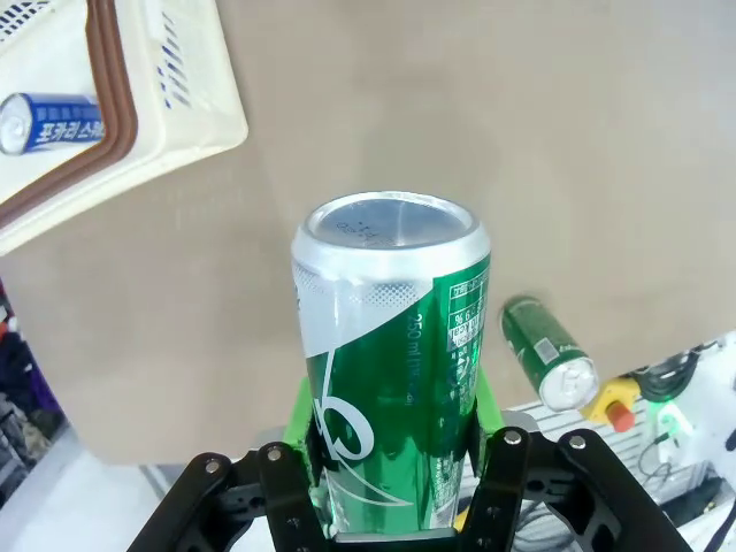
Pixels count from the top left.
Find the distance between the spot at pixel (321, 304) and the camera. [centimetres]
9.6
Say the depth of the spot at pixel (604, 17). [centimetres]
31.2
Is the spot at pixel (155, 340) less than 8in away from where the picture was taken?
No.
